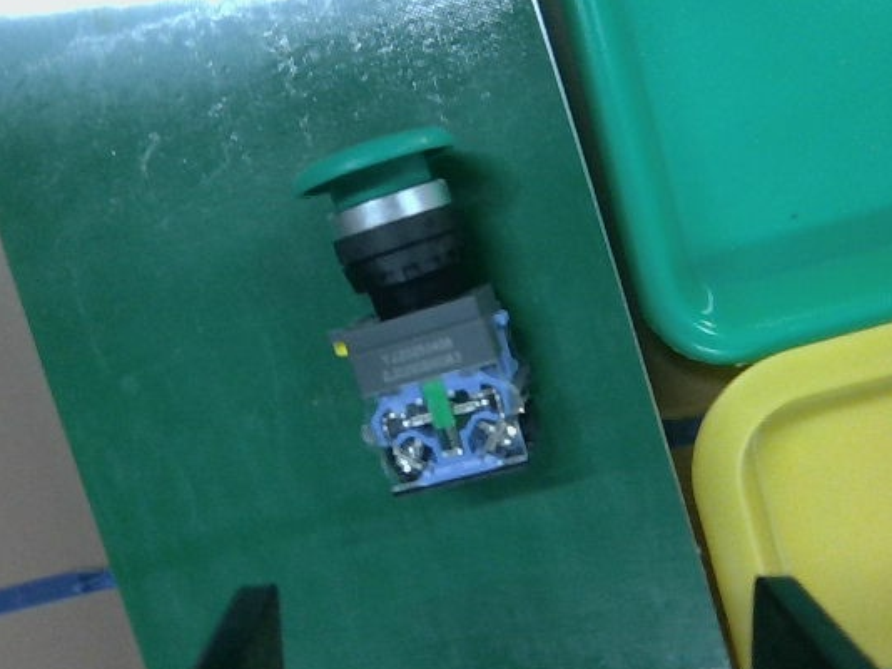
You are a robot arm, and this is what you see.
How much more must the gripper move forward for its fingers to be level with the green tray near (782, 72)? Reply in plain English.
About 95 mm.

Sideways distance, fingertips to the green tray near (782, 72)? Reply in plain English.
My estimate is 90 mm to the right.

